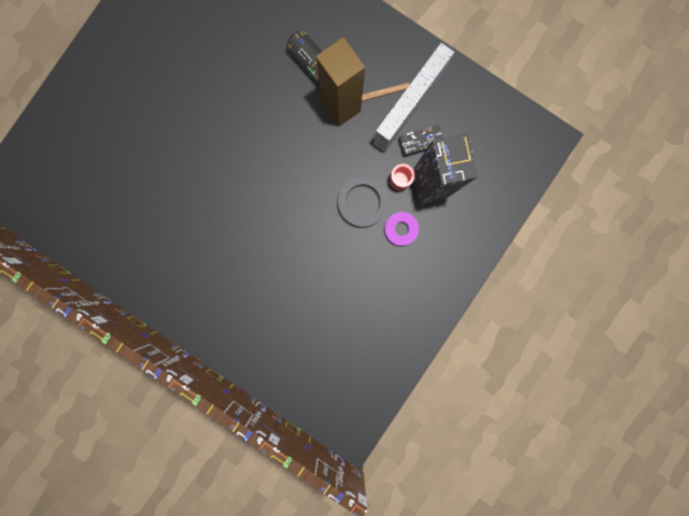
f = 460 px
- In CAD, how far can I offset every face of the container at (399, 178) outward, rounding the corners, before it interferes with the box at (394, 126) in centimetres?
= 4.7
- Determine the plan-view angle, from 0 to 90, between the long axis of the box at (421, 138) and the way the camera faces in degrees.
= 74
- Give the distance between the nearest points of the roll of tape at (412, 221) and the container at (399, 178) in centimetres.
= 5.0
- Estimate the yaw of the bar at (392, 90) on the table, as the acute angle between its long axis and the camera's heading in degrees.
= 75
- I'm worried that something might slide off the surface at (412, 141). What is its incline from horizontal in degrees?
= 0
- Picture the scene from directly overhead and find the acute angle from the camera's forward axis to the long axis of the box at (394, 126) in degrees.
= 36
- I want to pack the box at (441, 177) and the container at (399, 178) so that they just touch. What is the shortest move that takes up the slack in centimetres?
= 1.0
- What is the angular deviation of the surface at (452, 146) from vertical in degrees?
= 90
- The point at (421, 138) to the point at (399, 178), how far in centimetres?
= 9.7
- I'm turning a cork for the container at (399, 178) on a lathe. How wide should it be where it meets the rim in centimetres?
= 3.8
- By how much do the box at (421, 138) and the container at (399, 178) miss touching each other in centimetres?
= 3.0
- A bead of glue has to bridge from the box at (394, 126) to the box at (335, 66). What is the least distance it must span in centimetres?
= 6.5
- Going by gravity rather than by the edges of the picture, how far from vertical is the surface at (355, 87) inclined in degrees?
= 0
